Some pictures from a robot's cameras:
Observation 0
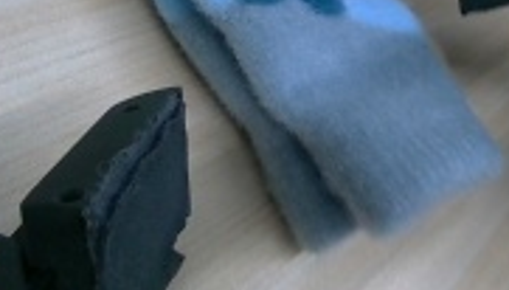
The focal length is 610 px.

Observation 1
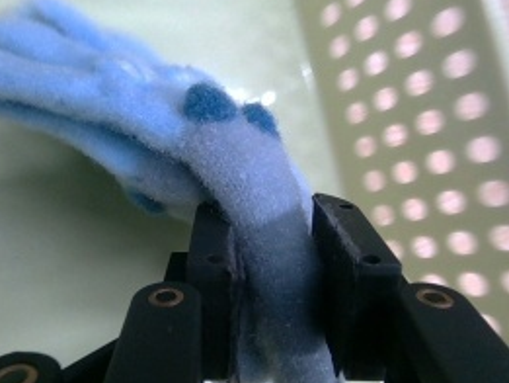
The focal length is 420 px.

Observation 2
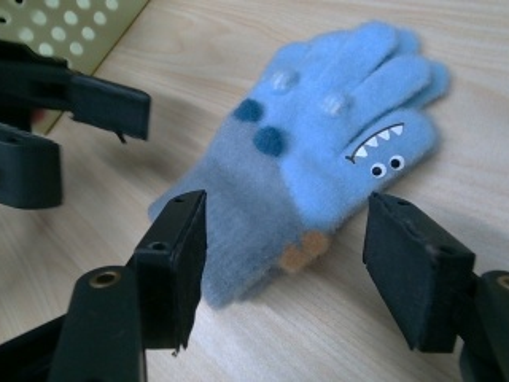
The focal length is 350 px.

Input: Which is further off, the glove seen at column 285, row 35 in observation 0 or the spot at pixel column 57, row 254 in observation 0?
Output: glove seen at column 285, row 35 in observation 0
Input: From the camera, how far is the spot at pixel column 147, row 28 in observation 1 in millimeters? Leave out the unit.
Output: 168
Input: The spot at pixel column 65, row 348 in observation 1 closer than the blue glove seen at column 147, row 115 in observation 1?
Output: no
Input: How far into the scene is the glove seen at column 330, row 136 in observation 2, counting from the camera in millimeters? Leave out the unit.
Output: 142
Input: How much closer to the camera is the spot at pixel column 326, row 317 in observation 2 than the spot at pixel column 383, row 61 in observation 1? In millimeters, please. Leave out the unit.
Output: 42
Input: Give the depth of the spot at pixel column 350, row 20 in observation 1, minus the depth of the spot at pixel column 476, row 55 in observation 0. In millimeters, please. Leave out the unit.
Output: -48
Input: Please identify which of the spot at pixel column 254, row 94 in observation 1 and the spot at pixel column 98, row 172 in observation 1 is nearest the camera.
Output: spot at pixel column 98, row 172 in observation 1
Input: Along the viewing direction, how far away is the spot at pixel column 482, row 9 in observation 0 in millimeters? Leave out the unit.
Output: 185
